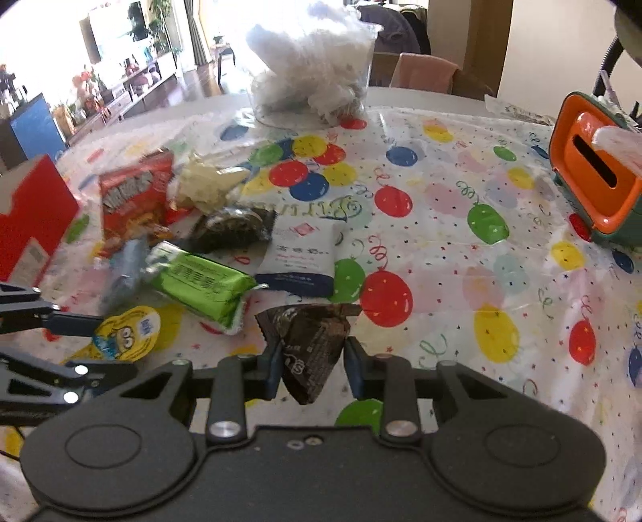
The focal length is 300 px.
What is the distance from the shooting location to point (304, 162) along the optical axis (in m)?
0.34

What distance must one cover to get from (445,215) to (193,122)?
0.45 m

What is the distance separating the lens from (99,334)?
0.19 metres

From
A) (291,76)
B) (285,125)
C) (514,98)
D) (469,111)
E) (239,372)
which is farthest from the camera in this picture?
(514,98)

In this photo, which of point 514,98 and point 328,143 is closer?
point 328,143

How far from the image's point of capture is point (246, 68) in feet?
1.25

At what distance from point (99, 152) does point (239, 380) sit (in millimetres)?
618

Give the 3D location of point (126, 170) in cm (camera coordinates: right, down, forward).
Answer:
(-20.9, -11.4, 26.9)

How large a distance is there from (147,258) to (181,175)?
103mm

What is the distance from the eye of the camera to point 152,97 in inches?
115.01

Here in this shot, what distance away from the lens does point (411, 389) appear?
7.2 cm

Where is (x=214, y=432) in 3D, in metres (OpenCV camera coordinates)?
(-0.021, 0.033, 0.054)

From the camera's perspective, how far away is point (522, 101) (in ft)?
2.29

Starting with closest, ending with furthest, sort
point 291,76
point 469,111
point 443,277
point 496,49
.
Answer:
point 443,277 → point 291,76 → point 469,111 → point 496,49

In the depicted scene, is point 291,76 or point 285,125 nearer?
point 291,76

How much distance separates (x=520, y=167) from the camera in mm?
329

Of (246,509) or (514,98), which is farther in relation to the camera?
(514,98)

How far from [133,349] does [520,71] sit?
3.927 feet

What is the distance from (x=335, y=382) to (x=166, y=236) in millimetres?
207

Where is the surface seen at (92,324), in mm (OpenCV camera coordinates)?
(-176, 40, 185)

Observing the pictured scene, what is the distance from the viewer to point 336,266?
244 millimetres

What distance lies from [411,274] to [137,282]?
0.22 metres

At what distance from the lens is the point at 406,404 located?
0.213 feet
